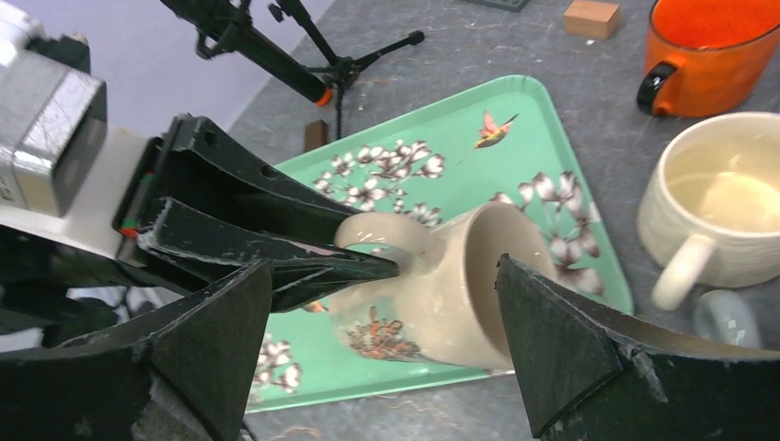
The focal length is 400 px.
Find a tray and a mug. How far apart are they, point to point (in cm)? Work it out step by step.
Tray: pixel (407, 167), depth ~ 46.1 cm
Mug: pixel (703, 165), depth ~ 30.0 cm
Gap in the image plane ~ 21.8 cm
Depth gap = 46.1 - 30.0 = 16.1 cm
Total distance = sqrt(gap in the image plane**2 + depth gap**2) = sqrt(21.8**2 + 16.1**2) = 27.1 cm
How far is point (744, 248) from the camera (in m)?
0.239
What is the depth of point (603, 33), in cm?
42.3
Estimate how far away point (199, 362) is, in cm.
9.0
